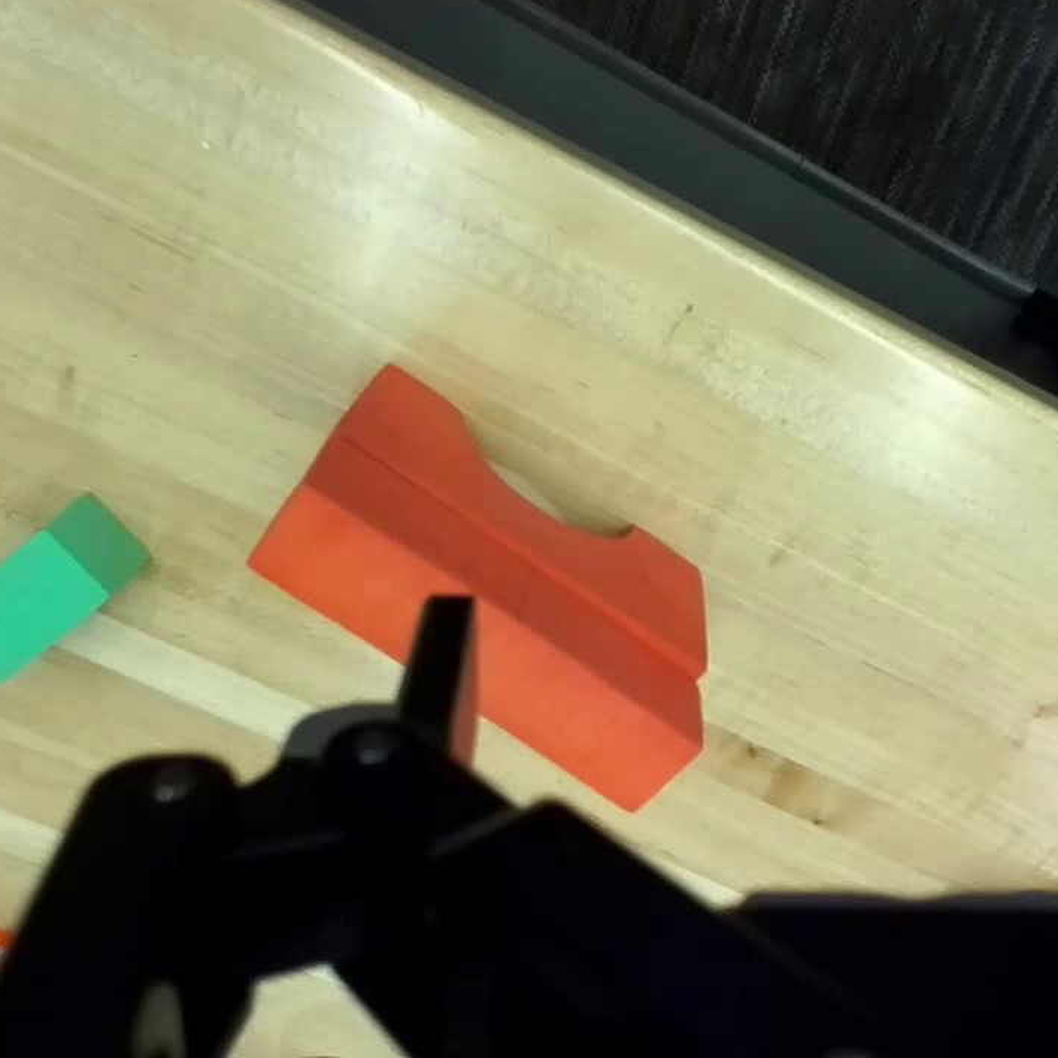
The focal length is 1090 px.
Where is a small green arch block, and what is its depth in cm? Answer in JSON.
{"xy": [78, 560], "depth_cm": 42.3}
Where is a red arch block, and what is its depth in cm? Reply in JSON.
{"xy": [403, 526], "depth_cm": 32.8}
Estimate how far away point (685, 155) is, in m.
1.309
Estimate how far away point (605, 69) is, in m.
1.272
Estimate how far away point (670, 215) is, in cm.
39.0
